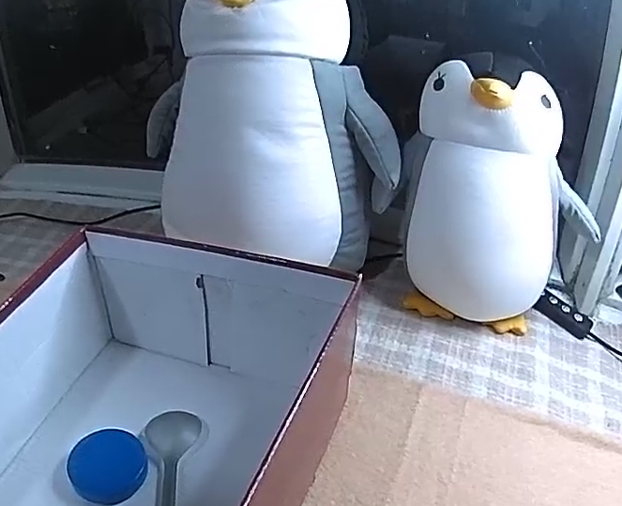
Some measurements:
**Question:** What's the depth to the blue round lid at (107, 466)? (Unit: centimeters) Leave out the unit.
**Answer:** 30.5

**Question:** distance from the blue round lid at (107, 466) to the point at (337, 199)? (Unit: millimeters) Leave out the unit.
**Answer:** 255

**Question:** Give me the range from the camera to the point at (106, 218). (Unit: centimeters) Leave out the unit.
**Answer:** 58.9

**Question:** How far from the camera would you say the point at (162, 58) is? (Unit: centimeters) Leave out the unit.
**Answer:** 56.1

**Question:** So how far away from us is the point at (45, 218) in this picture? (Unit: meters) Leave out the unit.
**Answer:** 0.572

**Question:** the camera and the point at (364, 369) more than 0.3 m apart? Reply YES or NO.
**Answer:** YES.

